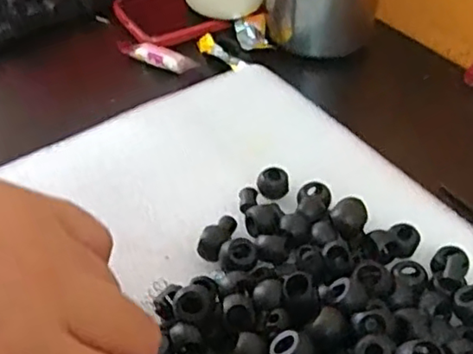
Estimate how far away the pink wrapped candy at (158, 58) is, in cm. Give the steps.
Opposite edges: (119, 45), (195, 68)
Real size ≈ 5.6 cm
Size in the image = √((195 - 119)² + (68 - 45)²) = 79 px
Focal length ≈ 600 px
Distance = focal length × real size / size in the image = 600 × 5.6 / 79 = 42.5 cm
